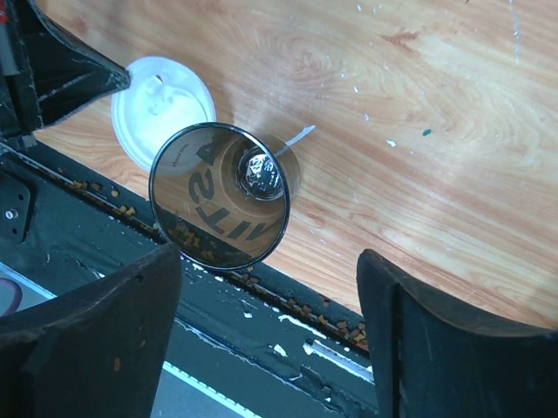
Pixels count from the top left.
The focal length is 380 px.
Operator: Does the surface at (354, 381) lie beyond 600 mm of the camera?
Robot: Nope.
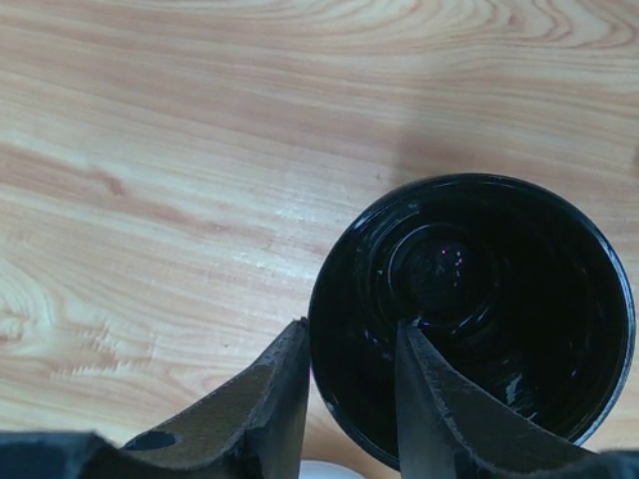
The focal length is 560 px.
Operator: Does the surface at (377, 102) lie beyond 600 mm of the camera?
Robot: Nope.
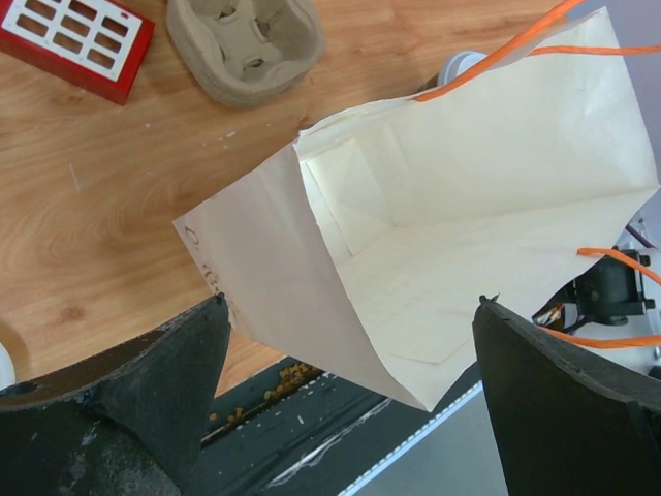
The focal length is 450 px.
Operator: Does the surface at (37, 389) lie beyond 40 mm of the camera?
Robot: Yep.
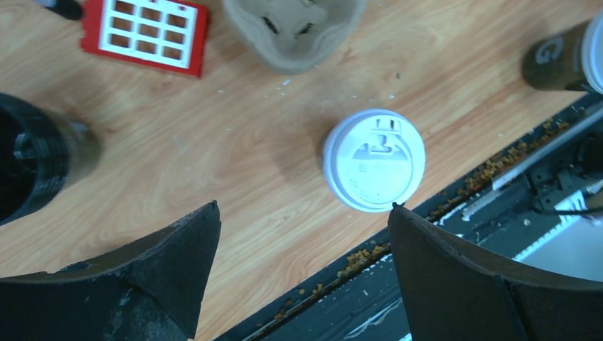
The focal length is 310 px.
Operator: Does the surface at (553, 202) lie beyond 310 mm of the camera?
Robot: Yep.
